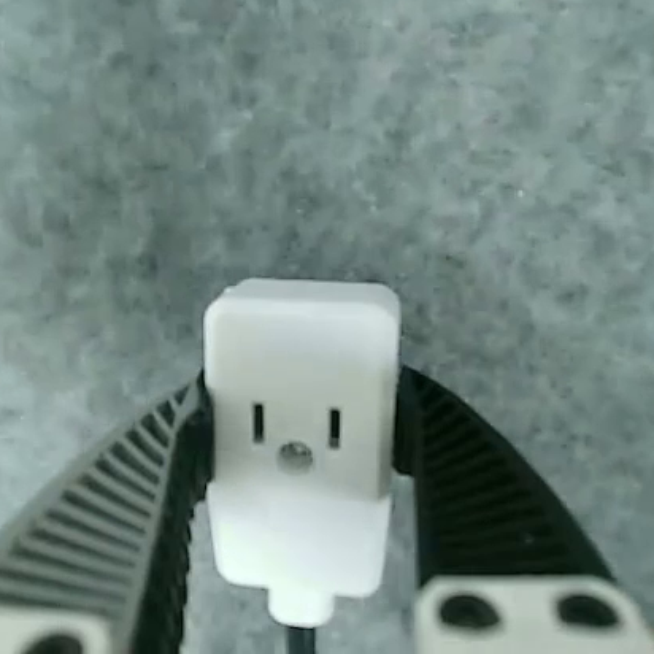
[INFO] the white outlet socket real-world length: 0.06 meters.
[INFO] gripper opening for the white outlet socket: 0.03 meters.
